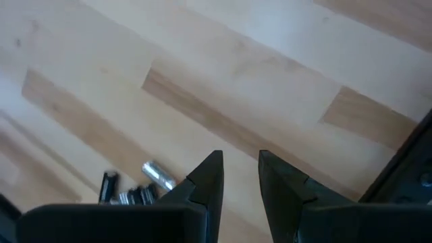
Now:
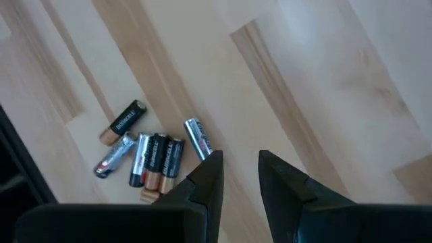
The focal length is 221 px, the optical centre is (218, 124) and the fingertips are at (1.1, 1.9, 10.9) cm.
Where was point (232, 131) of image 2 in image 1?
[181, 156]
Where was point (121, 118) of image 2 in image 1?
[102, 190]
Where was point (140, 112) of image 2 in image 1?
[113, 179]
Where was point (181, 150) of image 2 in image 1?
[151, 192]
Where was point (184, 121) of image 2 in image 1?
[142, 167]
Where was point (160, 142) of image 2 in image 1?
[135, 193]
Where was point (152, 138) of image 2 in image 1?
[128, 193]
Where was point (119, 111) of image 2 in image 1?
[100, 184]
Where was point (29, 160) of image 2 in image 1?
out of view
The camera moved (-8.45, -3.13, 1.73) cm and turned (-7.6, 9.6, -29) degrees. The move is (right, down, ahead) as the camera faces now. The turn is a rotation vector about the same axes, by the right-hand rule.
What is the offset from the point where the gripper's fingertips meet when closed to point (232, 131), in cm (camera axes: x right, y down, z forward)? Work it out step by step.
Match in image 1: (181, 156)
Lens distortion: small
With the camera's turn undone = (181, 156) rotated by (7.6, -9.6, 29) degrees = (139, 96)
Parallax in x = 139 - 232 = -93 px
Pixels from centre = 139 - 218 = -79 px
Depth = (focal length * move right - pixels from centre * move ahead) / parallax = (221 * (-8.45) - (-79) * 1.73) / (-93) = (-1867.45 - (-136.67)) / (-93) = -1730.78 / (-93) = 18.6 cm
Right of the camera = (x - centre x) * depth / focal length = (232 - 218) * 18.6 / 221 = 1.2 cm
Down from the camera = (y - centre y) * depth / focal length = (131 - 124) * 18.6 / 221 = 0.6 cm
Offset = (right, down, depth) - fingertips = (1.2, 0.6, 18.6) - (1.1, 1.9, 10.9) = (0.1, -1.3, 7.7) cm
Would the fingertips close on that exact spot? no
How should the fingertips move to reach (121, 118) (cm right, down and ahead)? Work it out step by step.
Match in image 1: (102, 190)
Lens distortion: small
With the camera's turn undone = (102, 190) rotated by (7.6, -9.6, 29) degrees = (40, 86)
Parallax in x = 40 - 121 = -81 px
Pixels from centre = 40 - 218 = -178 px
Depth = (focal length * move right - pixels from centre * move ahead) / parallax = (221 * (-8.45) - (-178) * 1.73) / (-81) = (-1867.45 - (-307.94)) / (-81) = -1559.51 / (-81) = 19.3 cm
Right of the camera = (x - centre x) * depth / focal length = (121 - 218) * 19.3 / 221 = -8.5 cm
Down from the camera = (y - centre y) * depth / focal length = (118 - 124) * 19.3 / 221 = -0.5 cm
Offset = (right, down, depth) - fingertips = (-8.5, -0.5, 19.3) - (1.1, 1.9, 10.9) = (-9.6, -2.4, 8.4) cm
Would the fingertips close on that exact spot? no
